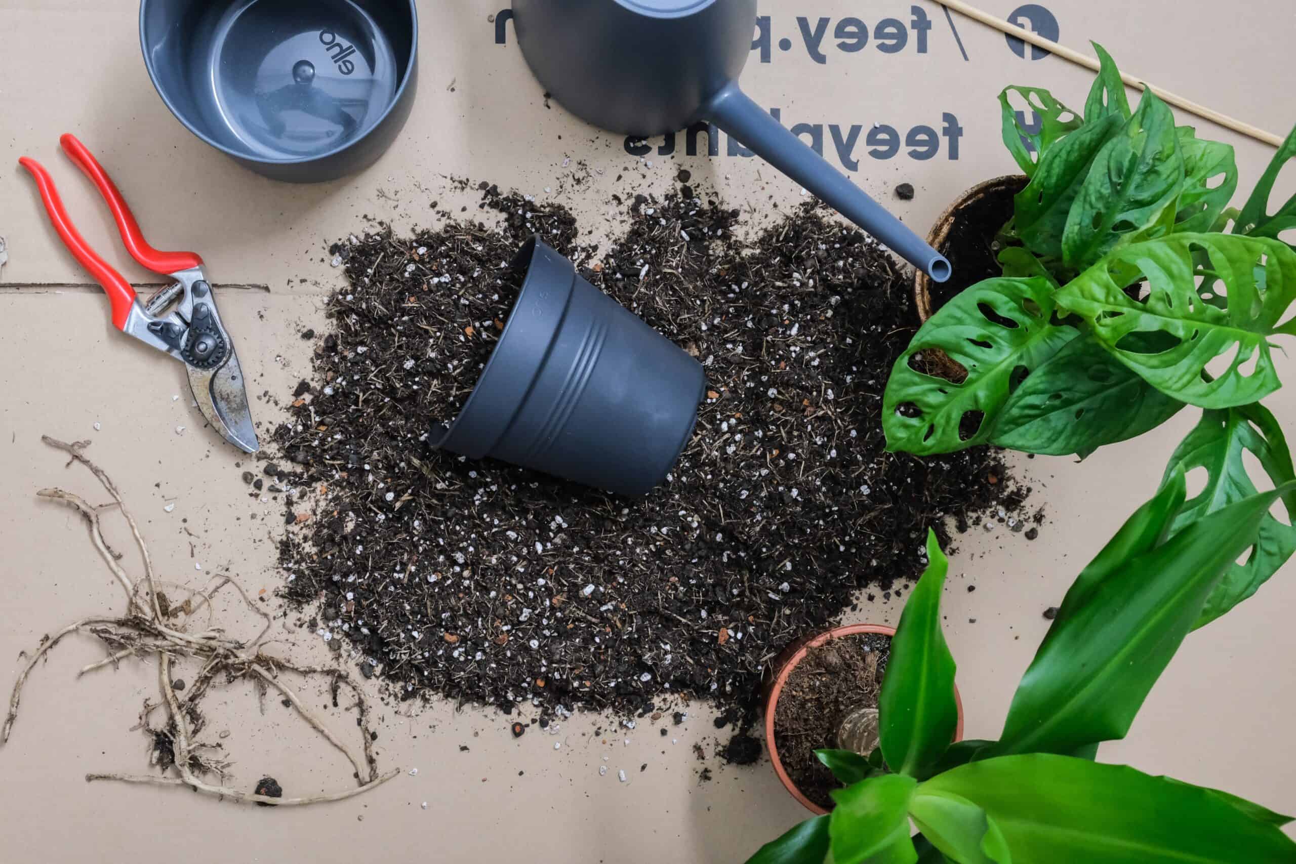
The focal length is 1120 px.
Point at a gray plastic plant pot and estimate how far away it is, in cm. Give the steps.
Location: (578, 386)
Endpoints: (500, 339), (682, 448)
Span in the image = sqrt((682 - 500)^2 + (448 - 339)^2) = 212 px
Real span: about 11.2 cm
Depth = focal length * real span / span in the image = 1120 * 11.2 / 212 = 59.2 cm
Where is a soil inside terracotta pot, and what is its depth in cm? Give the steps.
Location: (826, 706)
Endpoints: (792, 781), (859, 633)
Span in the image = sqrt((859 - 792)^2 + (781 - 633)^2) = 162 px
Real span: about 9.2 cm
Depth = focal length * real span / span in the image = 1120 * 9.2 / 162 = 63.6 cm
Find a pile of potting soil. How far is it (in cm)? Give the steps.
Location: (584, 549)
Endpoints: (289, 513), (989, 451)
Span in the image = sqrt((989 - 289)^2 + (513 - 451)^2) = 703 px
Real span: about 41.2 cm
Depth = focal length * real span / span in the image = 1120 * 41.2 / 703 = 65.6 cm
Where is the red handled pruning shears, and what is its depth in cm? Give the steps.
Location: (153, 314)
Endpoints: (60, 140), (257, 448)
Span in the image = sqrt((257 - 60)^2 + (448 - 140)^2) = 366 px
Real span: about 21.2 cm
Depth = focal length * real span / span in the image = 1120 * 21.2 / 366 = 64.9 cm
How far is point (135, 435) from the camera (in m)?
0.663
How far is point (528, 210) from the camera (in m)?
0.664
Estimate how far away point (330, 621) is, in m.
0.658
